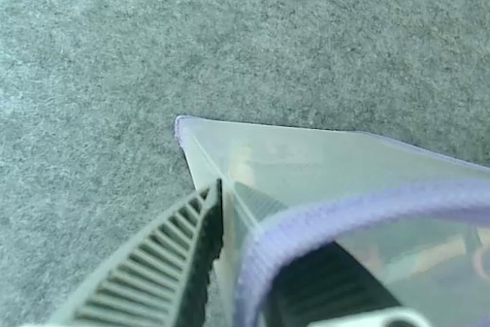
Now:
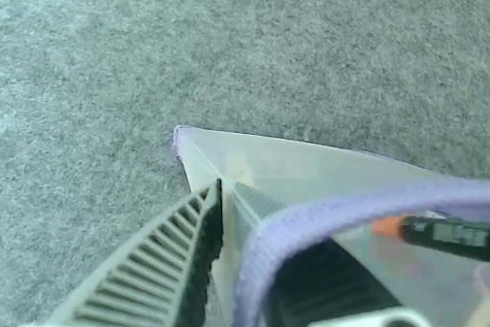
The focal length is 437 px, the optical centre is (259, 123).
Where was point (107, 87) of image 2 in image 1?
[112, 70]
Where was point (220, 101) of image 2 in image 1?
[225, 84]
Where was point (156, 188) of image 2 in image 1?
[161, 170]
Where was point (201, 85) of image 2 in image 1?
[206, 68]
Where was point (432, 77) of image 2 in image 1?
[437, 61]
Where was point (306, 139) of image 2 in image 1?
[310, 122]
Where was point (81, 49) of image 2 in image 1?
[87, 31]
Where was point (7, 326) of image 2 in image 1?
[16, 303]
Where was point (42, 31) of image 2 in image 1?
[47, 13]
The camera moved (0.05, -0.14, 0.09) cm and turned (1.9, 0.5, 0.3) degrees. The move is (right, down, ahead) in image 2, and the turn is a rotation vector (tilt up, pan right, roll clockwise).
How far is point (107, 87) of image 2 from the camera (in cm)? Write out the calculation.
Match in image 1: (112, 70)
Lens distortion: small
Corrected for the turn = (112, 70) rotated by (-1.9, -0.5, -0.3) degrees = (108, 85)
Parallax in y = 85 - 87 = -2 px, too small to triangulate
Depth ~ 27.7 cm
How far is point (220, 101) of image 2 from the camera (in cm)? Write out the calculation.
Match in image 1: (225, 84)
Lens distortion: small
Corrected for the turn = (225, 84) rotated by (-1.9, -0.5, -0.3) degrees = (221, 99)
Parallax in y = 99 - 101 = -2 px, too small to triangulate
Depth ~ 29.2 cm
